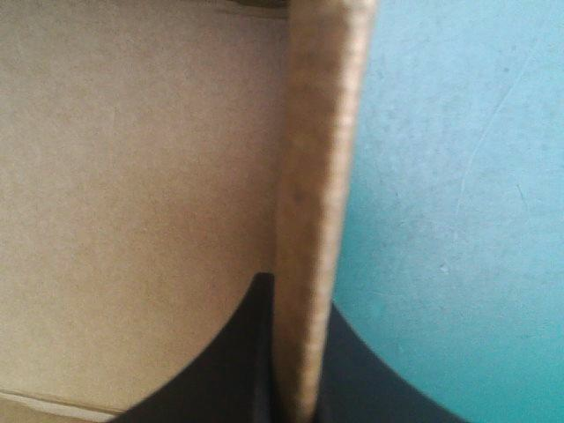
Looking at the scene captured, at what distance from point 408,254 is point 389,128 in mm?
58

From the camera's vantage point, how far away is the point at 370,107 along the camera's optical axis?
0.640ft

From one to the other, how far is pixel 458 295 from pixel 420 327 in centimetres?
2.3

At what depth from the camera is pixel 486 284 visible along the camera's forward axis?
0.653 feet

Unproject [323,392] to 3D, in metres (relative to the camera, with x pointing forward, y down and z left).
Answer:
(0.068, 0.031, -0.007)

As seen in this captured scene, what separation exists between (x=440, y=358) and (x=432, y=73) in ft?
0.428

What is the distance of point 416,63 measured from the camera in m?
0.192

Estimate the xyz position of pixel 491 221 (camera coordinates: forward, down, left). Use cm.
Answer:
(19.6, 1.4, -9.4)

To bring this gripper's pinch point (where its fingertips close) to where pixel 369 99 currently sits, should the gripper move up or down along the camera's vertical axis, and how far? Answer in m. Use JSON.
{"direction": "up", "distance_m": 0.073}

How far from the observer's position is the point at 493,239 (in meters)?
0.197

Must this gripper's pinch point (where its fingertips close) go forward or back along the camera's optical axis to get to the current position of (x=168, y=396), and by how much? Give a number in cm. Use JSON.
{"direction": "back", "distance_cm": 5.7}

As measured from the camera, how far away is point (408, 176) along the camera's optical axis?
0.646 feet

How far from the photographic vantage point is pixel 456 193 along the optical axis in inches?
7.72

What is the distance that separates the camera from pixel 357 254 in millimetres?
202

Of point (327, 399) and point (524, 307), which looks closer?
point (327, 399)

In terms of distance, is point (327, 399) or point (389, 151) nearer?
point (327, 399)

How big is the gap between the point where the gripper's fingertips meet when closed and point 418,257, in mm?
99

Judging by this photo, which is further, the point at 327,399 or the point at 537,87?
the point at 537,87

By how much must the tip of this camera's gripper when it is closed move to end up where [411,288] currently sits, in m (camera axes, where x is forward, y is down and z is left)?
(0.080, 0.013, -0.059)

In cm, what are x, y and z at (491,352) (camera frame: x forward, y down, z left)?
(20.2, 7.4, -9.7)

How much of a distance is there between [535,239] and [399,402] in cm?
16.2

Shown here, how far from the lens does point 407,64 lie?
0.192 meters

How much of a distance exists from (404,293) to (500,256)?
4.6 centimetres

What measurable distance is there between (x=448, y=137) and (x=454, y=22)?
0.049 m

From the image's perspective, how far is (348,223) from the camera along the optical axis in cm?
20.1
